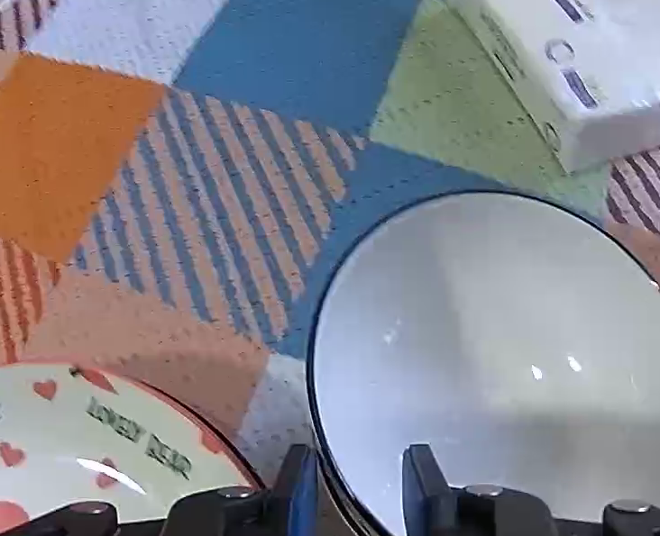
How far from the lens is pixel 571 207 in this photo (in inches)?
12.34

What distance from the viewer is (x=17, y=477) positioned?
9.66 inches

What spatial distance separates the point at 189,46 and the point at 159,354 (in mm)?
195

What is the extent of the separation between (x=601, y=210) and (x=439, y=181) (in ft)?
0.269

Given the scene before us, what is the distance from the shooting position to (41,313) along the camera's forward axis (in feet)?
1.022

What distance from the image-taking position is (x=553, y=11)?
30.4cm

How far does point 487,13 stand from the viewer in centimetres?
32.5

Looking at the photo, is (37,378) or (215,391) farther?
(215,391)

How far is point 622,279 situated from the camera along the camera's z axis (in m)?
0.183

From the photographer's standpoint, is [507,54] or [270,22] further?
[270,22]

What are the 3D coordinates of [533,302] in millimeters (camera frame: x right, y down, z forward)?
(56, 9, 180)

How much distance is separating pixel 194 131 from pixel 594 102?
0.205 metres

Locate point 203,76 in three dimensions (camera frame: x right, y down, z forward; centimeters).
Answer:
(-7.3, -11.1, 37.4)

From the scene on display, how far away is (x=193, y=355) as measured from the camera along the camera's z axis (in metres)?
0.295

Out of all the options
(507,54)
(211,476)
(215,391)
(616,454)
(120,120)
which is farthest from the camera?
(120,120)

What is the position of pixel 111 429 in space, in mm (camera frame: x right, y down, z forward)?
(-84, 61, 244)

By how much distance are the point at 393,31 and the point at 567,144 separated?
0.133 meters

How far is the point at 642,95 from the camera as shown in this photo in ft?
0.937

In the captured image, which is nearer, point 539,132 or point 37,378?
point 37,378

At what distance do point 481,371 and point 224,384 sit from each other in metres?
0.145

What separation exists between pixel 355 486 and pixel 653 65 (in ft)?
0.834

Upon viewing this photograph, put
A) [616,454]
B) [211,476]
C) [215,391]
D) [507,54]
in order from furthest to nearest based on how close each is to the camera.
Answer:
[507,54]
[215,391]
[211,476]
[616,454]

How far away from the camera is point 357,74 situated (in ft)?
1.194
